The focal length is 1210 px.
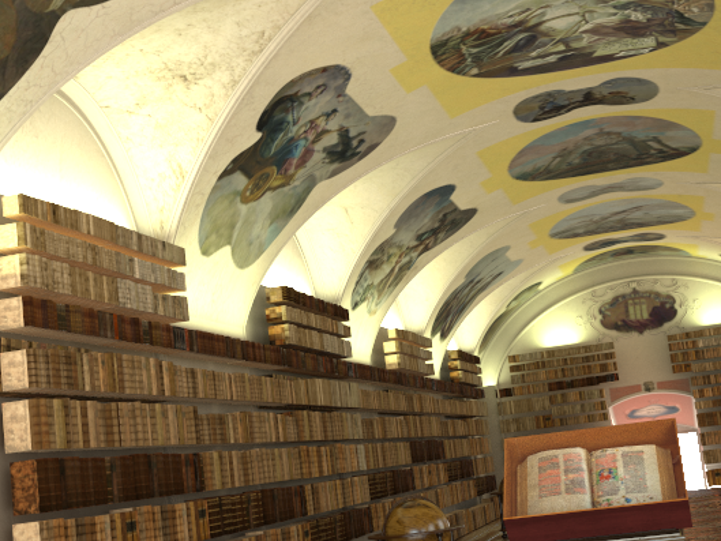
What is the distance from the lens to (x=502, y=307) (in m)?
37.6

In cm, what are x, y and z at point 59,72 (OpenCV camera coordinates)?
(-283, -186, 1142)

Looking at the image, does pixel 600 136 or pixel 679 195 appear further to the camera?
pixel 679 195

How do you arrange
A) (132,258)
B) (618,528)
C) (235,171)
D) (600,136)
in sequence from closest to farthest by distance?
(618,528) < (132,258) < (235,171) < (600,136)

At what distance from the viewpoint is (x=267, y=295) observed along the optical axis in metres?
19.0

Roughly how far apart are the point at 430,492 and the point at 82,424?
16358 millimetres

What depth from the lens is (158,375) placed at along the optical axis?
1376 centimetres

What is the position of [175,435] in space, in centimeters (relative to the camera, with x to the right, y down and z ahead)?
(-213, 190, 1398)

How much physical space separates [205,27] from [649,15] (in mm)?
6326

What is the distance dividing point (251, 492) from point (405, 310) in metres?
14.6

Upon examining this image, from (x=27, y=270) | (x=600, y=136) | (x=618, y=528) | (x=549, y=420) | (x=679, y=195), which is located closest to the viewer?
(x=618, y=528)

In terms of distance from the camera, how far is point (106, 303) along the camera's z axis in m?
12.8

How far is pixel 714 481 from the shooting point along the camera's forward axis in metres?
36.2

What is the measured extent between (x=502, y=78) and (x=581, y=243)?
661 inches

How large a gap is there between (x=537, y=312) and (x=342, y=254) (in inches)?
713

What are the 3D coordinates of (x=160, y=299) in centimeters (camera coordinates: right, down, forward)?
(-233, 33, 1413)

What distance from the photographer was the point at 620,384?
38.6 metres

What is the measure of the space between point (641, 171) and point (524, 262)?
8.00m

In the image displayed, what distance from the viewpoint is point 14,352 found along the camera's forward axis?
36.6 ft

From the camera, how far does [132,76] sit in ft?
46.0

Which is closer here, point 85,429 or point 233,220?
point 85,429

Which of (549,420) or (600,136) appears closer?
(600,136)

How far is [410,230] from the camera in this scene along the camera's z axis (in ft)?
78.6
